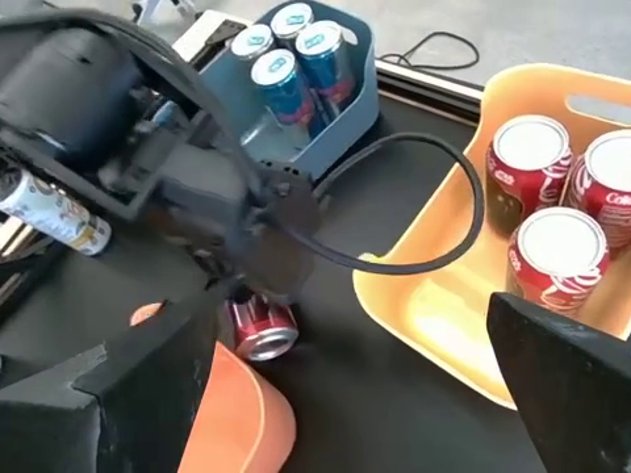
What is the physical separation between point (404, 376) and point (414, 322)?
54mm

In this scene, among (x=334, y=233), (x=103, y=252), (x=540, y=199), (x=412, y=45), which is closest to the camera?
(x=540, y=199)

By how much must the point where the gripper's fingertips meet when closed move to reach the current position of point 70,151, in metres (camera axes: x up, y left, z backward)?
(0.060, 0.127, -0.092)

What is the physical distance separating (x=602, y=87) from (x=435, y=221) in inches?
7.07

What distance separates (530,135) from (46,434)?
1.242ft

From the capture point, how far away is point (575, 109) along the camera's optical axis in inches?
15.67

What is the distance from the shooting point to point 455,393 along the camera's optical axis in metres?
0.39

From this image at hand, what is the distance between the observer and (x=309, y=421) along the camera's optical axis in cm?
42.6

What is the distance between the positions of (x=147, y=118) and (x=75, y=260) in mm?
511

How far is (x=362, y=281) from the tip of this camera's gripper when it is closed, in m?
0.25

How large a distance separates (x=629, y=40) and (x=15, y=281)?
1922 millimetres

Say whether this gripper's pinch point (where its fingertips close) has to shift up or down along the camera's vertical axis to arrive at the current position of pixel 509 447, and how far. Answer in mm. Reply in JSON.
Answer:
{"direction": "down", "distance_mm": 161}

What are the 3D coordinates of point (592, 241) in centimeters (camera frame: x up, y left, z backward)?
(-0.3, -19.3, -29.5)

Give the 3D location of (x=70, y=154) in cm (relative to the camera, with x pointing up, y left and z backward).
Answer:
(4.0, 11.8, -20.2)

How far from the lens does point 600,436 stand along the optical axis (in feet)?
0.23

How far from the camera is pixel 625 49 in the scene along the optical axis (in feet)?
4.83

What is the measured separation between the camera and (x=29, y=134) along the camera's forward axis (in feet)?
0.64

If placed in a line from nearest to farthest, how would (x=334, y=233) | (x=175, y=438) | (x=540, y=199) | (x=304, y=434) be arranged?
1. (x=175, y=438)
2. (x=540, y=199)
3. (x=304, y=434)
4. (x=334, y=233)

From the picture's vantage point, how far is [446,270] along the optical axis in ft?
1.45

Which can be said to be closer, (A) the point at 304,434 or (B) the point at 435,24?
(A) the point at 304,434

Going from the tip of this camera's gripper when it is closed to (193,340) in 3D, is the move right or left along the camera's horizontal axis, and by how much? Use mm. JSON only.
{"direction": "left", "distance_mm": 35}

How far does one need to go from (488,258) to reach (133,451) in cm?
42.1

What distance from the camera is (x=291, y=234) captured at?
0.25 meters

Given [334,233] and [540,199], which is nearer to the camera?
[540,199]

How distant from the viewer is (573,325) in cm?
8.4

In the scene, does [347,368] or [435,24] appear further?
[435,24]

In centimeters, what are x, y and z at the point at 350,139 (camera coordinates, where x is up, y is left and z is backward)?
(12.1, -4.3, -53.3)
